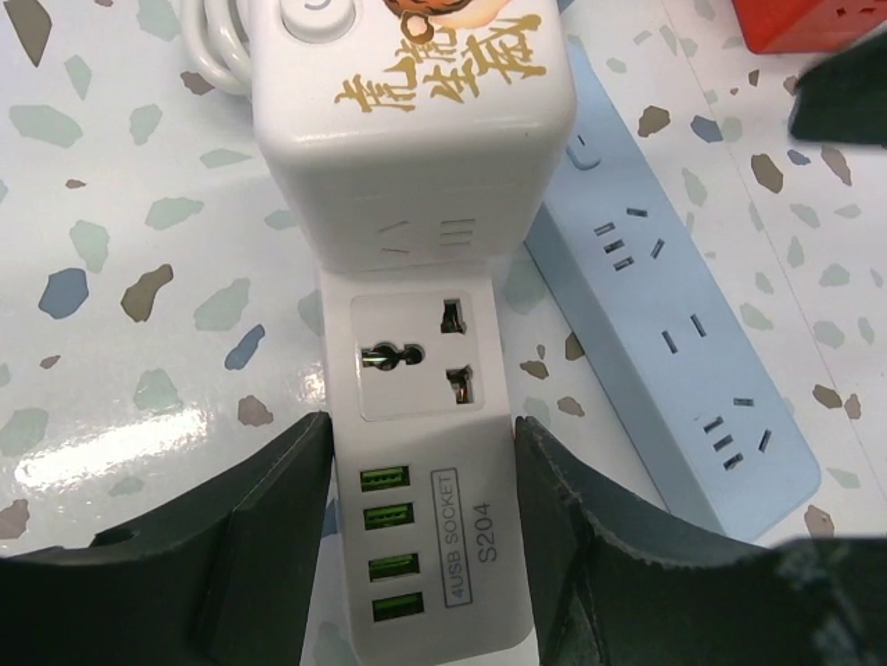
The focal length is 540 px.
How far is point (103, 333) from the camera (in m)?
0.159
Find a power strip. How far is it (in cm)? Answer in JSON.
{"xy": [713, 430], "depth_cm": 16.8}
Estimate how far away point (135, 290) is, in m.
0.163
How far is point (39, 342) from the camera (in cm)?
15.4
